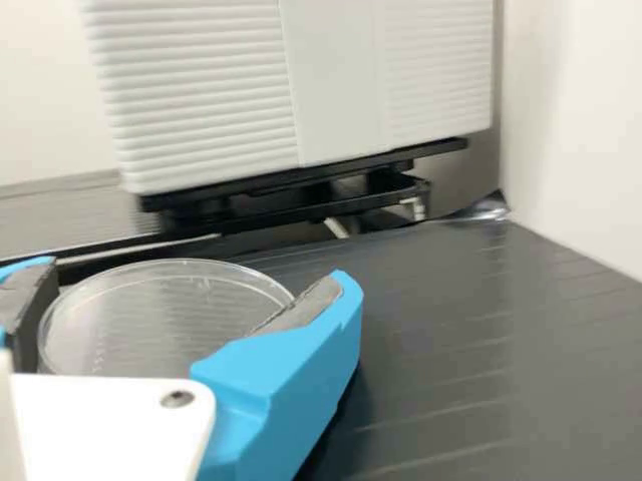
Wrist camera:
| pixel 263,210 depth from viewpoint | 386 mm. |
| viewer distance to pixel 65,43 | 791 mm. |
| range to pixel 352,67 | 335 mm. |
| pixel 507,113 distance to camera | 362 mm. |
| which nearer pixel 265,265 vs pixel 57,86 | Pixel 265,265. |
| pixel 403,64 depth estimate | 346 mm. |
